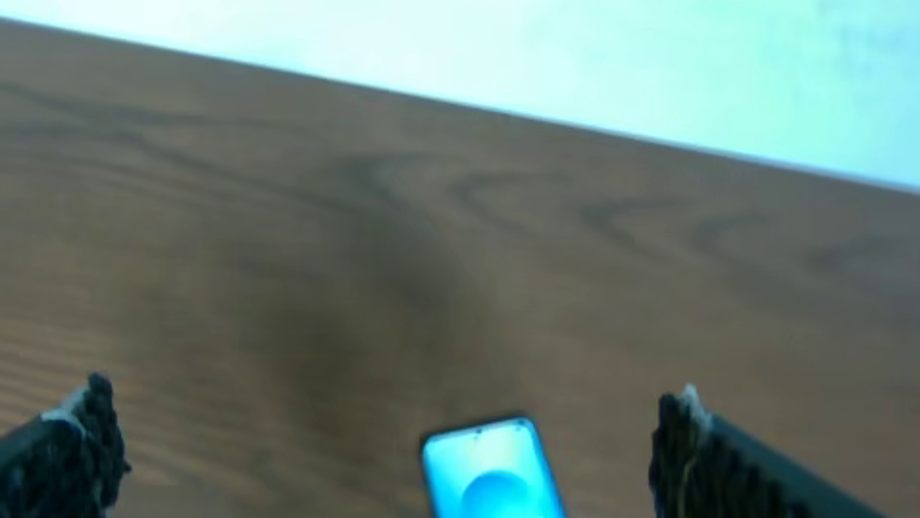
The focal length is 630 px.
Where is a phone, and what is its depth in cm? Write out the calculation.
Position in the image: (497, 511)
Opposite edges: (433, 513), (555, 485)
Span in pixels = sqrt((555 - 433)^2 + (513 - 485)^2) = 125 px
True span: about 7.6 cm
Distance = focal length * true span / span in pixels = 630 * 7.6 / 125 = 38.3 cm
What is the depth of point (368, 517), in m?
0.36
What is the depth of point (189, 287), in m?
0.43
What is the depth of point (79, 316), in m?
0.40
